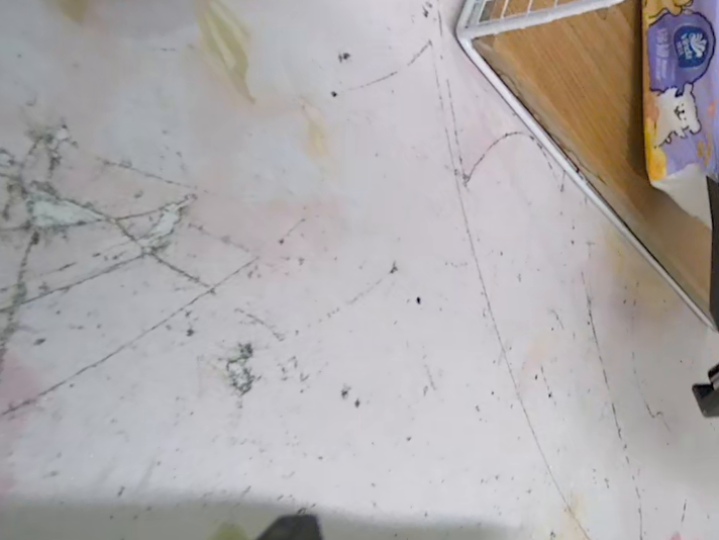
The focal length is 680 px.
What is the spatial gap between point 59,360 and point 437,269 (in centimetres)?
12.7

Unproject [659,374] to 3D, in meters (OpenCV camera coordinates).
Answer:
(0.181, 0.063, 0.395)

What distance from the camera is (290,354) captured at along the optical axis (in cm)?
23.7

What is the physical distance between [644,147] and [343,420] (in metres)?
0.23

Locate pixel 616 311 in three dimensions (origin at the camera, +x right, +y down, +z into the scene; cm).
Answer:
(14.1, 2.4, 36.2)

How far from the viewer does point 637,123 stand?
357mm

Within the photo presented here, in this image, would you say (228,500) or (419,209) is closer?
(228,500)

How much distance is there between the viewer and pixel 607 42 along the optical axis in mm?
335

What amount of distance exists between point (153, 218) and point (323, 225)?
0.05 m

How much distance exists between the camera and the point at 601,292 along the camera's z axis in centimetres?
35.3

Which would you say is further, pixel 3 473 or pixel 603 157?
pixel 603 157

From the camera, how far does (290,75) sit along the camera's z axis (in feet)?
0.77

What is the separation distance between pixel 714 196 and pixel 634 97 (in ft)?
0.28

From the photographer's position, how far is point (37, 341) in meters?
0.20

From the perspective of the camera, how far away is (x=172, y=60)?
0.693 ft

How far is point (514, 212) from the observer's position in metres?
0.31

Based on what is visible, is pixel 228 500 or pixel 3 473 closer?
pixel 3 473

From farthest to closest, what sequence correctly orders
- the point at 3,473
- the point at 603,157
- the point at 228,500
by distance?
the point at 603,157 → the point at 228,500 → the point at 3,473

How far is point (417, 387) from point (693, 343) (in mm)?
254

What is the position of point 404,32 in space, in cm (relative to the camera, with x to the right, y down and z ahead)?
(1.7, -8.6, 26.4)

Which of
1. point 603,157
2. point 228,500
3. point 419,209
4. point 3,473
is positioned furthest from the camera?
point 603,157

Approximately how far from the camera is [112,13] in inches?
7.93

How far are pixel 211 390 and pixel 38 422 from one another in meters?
0.04
